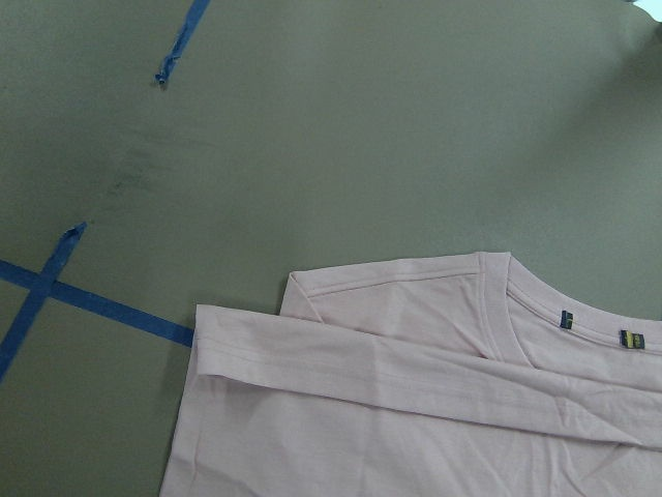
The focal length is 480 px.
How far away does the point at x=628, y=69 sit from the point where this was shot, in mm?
413
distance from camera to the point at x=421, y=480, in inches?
11.1
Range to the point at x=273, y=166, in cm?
32.1
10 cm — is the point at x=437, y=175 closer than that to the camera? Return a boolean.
false
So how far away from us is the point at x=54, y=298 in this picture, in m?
0.273
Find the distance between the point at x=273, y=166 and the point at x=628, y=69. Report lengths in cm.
32.5
